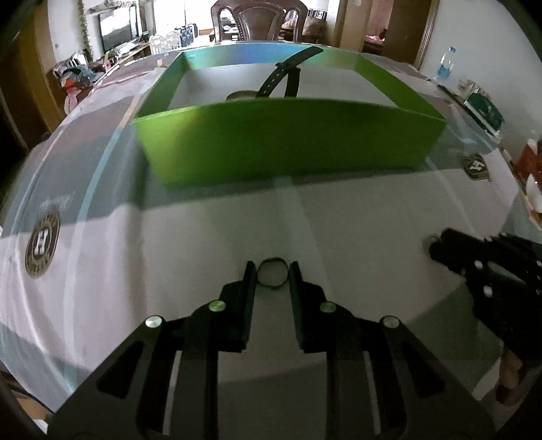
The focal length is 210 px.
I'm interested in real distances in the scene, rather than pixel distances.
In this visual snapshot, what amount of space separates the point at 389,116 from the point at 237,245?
153 mm

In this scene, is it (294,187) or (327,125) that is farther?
(294,187)

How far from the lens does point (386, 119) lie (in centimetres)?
13.4

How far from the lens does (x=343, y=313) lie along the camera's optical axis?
7.0cm

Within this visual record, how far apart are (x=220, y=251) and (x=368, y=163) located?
15.2 centimetres

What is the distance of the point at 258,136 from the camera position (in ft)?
0.44

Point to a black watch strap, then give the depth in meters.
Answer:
(292,81), 0.170 meters

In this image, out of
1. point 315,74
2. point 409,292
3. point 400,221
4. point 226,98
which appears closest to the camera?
point 409,292

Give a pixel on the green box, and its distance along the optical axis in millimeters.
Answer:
(288, 142), 143 millimeters

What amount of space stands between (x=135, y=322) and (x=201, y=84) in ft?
0.97

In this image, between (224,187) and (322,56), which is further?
(322,56)

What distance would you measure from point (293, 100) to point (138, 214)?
14.4cm

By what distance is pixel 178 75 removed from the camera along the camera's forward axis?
7.70 inches

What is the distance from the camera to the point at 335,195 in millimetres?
169

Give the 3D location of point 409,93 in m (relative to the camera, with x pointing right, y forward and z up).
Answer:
(0.167, 0.179, 0.147)

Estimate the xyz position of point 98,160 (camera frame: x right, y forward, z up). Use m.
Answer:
(-0.211, 0.183, 0.067)

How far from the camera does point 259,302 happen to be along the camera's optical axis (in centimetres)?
12.0

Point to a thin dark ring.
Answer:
[272,286]

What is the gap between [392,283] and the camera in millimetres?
128

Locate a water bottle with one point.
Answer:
(444,66)

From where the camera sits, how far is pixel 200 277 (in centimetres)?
12.6
